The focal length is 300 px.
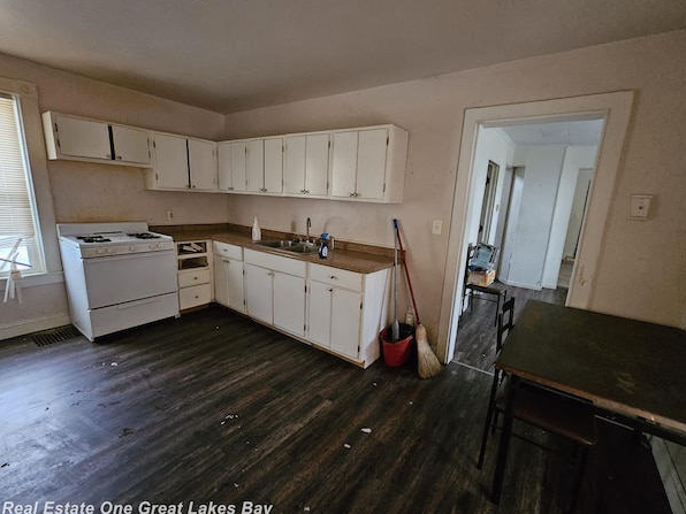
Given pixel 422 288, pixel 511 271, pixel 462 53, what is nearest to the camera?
pixel 462 53

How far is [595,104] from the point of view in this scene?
6.34ft

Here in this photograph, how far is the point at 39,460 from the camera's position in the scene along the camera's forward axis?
1.68 meters

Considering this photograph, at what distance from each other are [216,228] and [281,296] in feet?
6.65

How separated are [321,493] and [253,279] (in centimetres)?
222

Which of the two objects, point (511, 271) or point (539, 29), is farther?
point (511, 271)

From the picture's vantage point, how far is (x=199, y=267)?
12.2 feet

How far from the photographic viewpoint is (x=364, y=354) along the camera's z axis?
262 cm

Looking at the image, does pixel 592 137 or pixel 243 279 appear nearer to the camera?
pixel 243 279

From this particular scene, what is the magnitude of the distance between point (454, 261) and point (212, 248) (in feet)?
9.31

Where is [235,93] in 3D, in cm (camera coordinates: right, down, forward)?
(-116, -177, 335)

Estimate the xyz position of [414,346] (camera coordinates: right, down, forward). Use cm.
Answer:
(66, 83, 278)

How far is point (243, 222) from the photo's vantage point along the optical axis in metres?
4.39

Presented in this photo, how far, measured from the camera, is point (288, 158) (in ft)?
10.7

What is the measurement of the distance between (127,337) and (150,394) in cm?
114

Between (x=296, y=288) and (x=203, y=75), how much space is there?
2147 millimetres

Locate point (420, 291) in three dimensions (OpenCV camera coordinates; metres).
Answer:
(0.73, 0.33, 2.83)

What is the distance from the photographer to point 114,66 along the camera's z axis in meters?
2.76

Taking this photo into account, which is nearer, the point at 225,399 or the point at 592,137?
the point at 225,399

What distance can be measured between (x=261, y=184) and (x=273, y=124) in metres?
0.80

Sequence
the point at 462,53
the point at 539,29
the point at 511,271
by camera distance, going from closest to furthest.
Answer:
1. the point at 539,29
2. the point at 462,53
3. the point at 511,271

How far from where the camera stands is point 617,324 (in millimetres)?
1825

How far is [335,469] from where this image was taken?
168 cm
